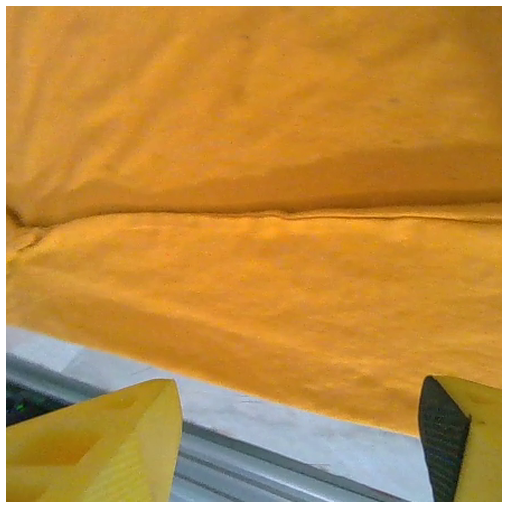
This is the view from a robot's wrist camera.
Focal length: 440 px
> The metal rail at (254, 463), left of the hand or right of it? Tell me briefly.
Easy: left.
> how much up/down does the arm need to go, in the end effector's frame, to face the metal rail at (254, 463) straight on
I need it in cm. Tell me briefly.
It's 20.1 centimetres down.
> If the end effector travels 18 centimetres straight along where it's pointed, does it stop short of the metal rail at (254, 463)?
no
